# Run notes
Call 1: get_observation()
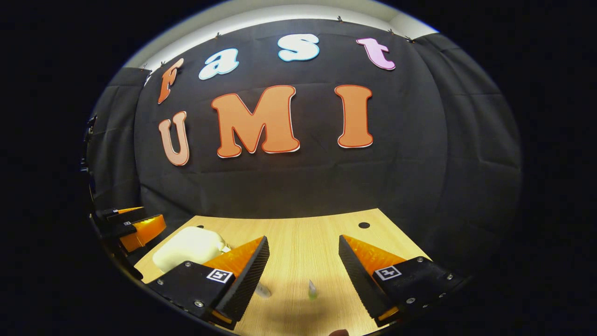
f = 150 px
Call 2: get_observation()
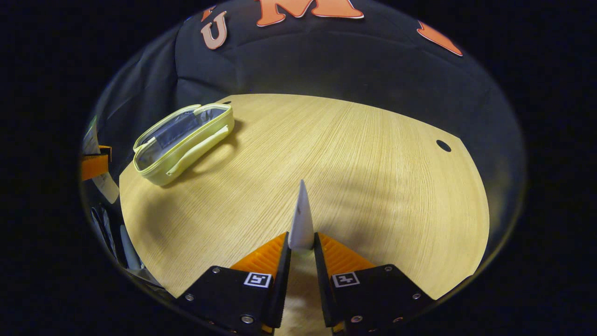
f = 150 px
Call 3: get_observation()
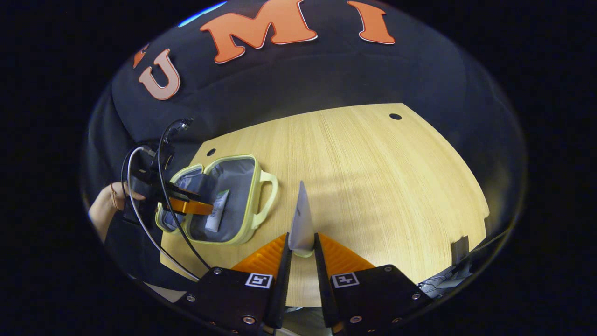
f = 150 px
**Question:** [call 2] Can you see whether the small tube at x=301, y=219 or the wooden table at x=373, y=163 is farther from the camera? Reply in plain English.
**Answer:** Of the small tube at x=301, y=219 and the wooden table at x=373, y=163, the more remote from the camera is the wooden table.

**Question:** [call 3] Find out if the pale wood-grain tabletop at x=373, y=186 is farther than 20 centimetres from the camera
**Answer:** Yes.

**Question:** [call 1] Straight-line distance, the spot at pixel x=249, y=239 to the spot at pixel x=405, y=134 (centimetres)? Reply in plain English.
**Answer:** The 3D distance between the spot at pixel x=249, y=239 and the spot at pixel x=405, y=134 comes to 90.9 centimetres.

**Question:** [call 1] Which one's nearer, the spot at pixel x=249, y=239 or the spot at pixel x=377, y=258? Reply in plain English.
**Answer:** Comparing the spot at pixel x=249, y=239 with the spot at pixel x=377, y=258, the nearer to the camera is the spot at pixel x=377, y=258.

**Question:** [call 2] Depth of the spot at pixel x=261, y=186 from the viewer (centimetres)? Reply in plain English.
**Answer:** The distance between the lens and the spot at pixel x=261, y=186 is 24.4 centimetres.

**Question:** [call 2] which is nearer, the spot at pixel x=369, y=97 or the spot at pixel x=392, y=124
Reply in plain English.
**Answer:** Measured from the camera, the closer of the spot at pixel x=369, y=97 and the spot at pixel x=392, y=124 is the spot at pixel x=392, y=124.

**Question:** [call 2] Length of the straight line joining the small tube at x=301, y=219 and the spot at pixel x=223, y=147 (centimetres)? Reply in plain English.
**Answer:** Measured in 3D, the distance from the small tube at x=301, y=219 to the spot at pixel x=223, y=147 is 30.4 centimetres.

